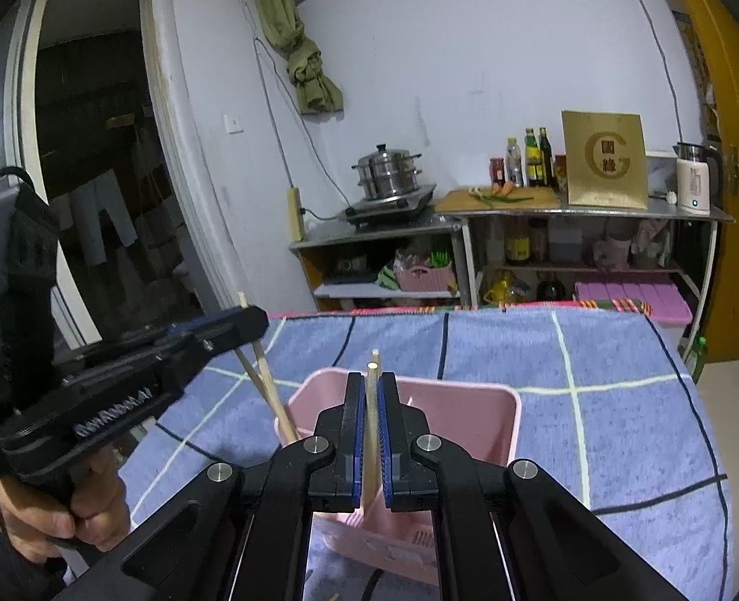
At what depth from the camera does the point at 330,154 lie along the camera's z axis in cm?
156.2

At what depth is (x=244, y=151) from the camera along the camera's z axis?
1.08 meters

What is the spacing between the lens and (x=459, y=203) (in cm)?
104.2

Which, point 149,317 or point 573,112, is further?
point 149,317

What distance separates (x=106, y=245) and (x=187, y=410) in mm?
2743

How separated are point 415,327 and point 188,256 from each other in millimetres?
1767

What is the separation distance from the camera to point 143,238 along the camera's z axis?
2.52 m

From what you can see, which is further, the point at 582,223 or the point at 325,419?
the point at 582,223

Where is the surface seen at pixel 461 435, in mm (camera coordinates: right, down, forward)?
(63, 93, 193)

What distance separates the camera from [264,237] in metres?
1.21

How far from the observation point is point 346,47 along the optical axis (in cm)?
119.9

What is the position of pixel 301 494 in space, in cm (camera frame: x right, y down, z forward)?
(-1.6, 4.5, 6.1)

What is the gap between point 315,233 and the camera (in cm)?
137.2

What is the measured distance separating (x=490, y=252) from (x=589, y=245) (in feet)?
1.57

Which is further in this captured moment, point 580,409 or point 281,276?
point 281,276

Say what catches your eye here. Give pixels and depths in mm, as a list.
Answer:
- pink basket (460, 400): 183 mm
- blue checked towel (621, 420): 226 mm

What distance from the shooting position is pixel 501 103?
107.9 centimetres

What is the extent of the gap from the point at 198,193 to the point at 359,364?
0.98 metres
